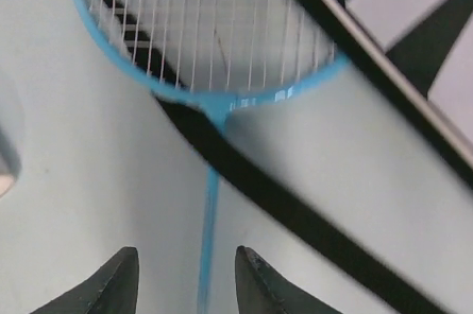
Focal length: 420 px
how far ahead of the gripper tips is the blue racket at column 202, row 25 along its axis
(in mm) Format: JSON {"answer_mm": 156}
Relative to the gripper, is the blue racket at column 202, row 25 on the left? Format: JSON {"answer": false}
